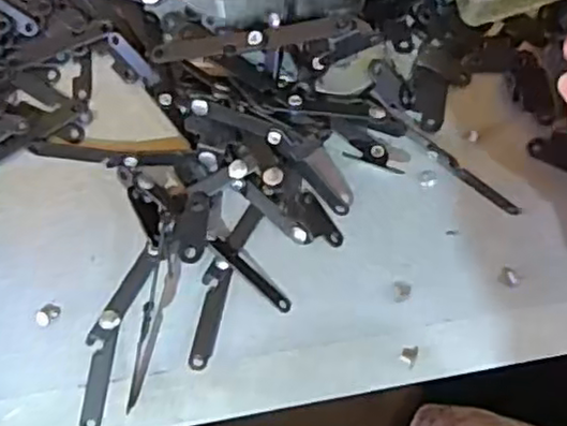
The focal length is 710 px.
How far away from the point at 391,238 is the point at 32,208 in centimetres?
16.5

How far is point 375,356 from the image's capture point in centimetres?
33.0

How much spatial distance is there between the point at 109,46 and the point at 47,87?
0.04 meters

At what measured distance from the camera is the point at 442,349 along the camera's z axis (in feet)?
1.07

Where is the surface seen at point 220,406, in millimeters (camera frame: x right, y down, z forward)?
(-27, 84, 331)

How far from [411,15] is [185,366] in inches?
7.59

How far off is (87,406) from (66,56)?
15.9 centimetres

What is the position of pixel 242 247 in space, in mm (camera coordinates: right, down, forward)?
(-18, 15, 334)

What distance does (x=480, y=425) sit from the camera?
44.3 centimetres

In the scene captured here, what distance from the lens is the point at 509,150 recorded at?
1.078 feet

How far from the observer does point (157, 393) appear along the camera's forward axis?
334 millimetres

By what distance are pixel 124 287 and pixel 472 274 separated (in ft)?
0.52

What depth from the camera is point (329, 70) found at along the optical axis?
0.33m

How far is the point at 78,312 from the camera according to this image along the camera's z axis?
1.110 ft

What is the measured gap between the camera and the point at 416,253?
0.33 m

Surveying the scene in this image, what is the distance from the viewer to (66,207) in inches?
13.45

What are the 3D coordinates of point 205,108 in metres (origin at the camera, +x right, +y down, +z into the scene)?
(-0.035, -0.047, 0.326)

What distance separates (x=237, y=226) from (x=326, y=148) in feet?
0.18
